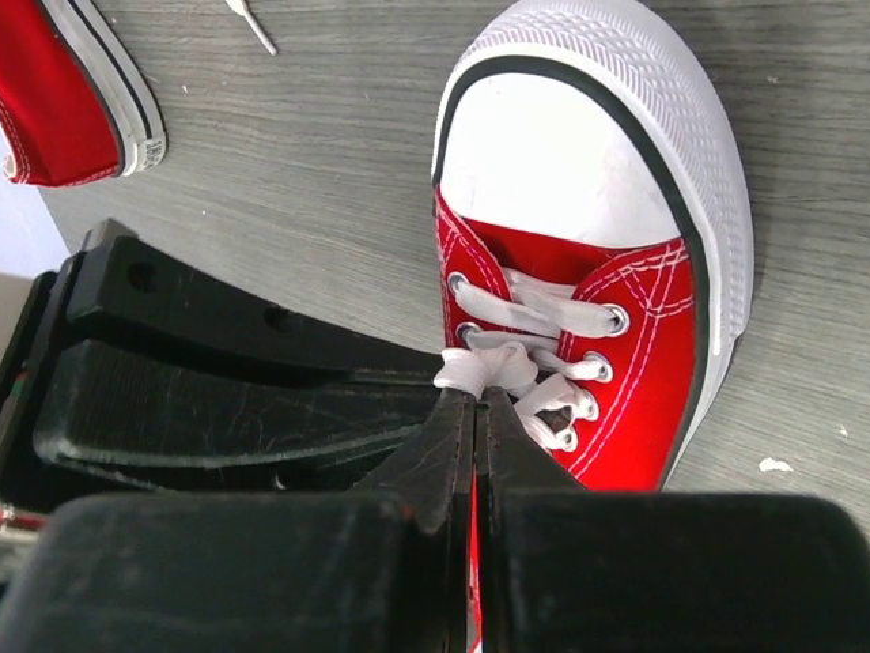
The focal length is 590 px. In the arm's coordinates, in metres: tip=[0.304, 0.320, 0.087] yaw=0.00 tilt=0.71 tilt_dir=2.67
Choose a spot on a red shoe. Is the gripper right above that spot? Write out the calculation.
Red shoe: pixel (594, 230)
Going straight down, the gripper lands at: (518, 360)
Gap right in the image ≈ 0.014 m
Gap up in the image ≈ 0.040 m
Image right, in the arm's axes = (cos(yaw), sin(yaw)) = (cos(0.00), sin(0.00)) = (1.000, 0.000)
Image up, in the arm's axes = (-sin(yaw), cos(yaw)) = (0.000, 1.000)
Move = gap right × image right + gap up × image up = 0.014 × (1.000, 0.000) + 0.040 × (0.000, 1.000) = (0.014, 0.040) m
New position = tip + move = (0.304, 0.320) + (0.014, 0.040) = (0.318, 0.360) m
Length of the move = √(0.014² + 0.040²) = 0.042 m
Lined up (within 0.02 m)? 0.042 ≥ 0.02, so no
